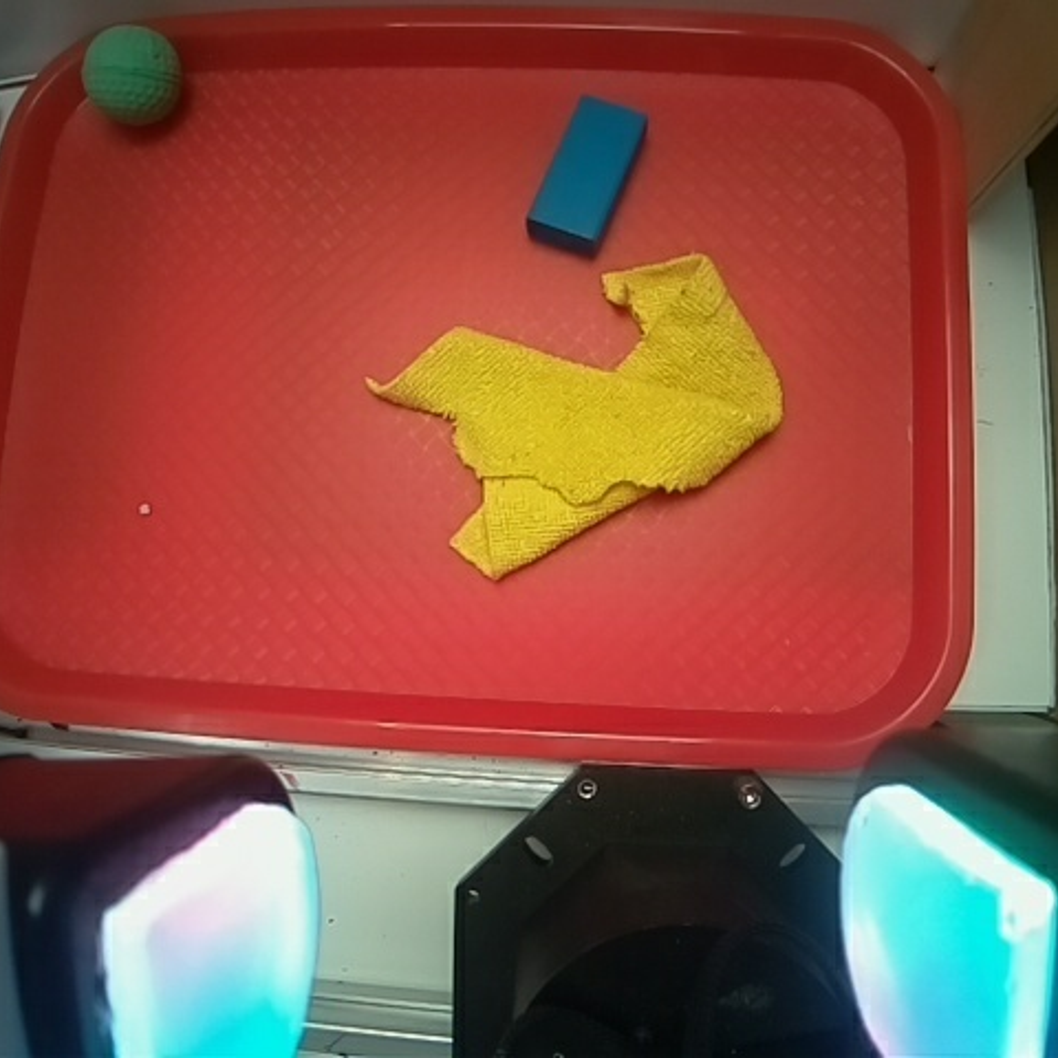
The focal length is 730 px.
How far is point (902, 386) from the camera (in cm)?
29.7
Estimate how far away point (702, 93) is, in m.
0.310
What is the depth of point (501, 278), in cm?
30.5
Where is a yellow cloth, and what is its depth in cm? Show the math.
Location: (600, 422)
Endpoints: (464, 460), (751, 329)
Size in pixels = √((751 − 464)² + (460 − 329)²) = 315 px
Real size ≈ 12.7 cm
Depth = focal length × real size / size in pixels = 730 × 12.7 / 315 = 29.4 cm
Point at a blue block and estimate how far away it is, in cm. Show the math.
Location: (589, 175)
Endpoints: (553, 160), (622, 189)
Size in pixels = √((622 − 553)² + (189 − 160)²) = 75 px
Real size ≈ 3.1 cm
Depth = focal length × real size / size in pixels = 730 × 3.1 / 75 = 30.2 cm
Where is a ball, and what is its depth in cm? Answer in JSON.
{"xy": [133, 73], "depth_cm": 29.3}
